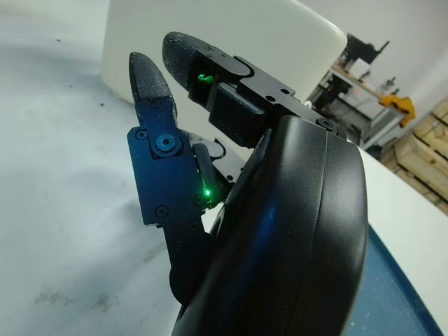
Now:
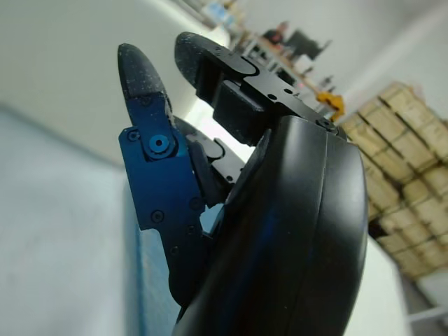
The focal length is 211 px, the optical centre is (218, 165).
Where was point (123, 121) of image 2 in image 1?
hidden
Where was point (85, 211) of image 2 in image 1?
hidden
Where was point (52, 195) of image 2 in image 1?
hidden
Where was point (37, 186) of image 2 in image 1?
hidden
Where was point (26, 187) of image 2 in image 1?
hidden
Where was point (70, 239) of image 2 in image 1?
hidden
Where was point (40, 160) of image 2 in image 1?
hidden
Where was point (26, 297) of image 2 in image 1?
hidden
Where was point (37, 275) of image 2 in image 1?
hidden
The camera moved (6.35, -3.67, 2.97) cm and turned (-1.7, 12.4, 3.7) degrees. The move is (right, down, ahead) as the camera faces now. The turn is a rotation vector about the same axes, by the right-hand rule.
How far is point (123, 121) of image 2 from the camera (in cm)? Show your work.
Match in image 1: hidden, so can't triangulate
Depth by eye ~ 22.2 cm
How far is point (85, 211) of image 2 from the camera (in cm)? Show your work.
Match in image 1: hidden, so can't triangulate
Depth by eye ~ 20.1 cm
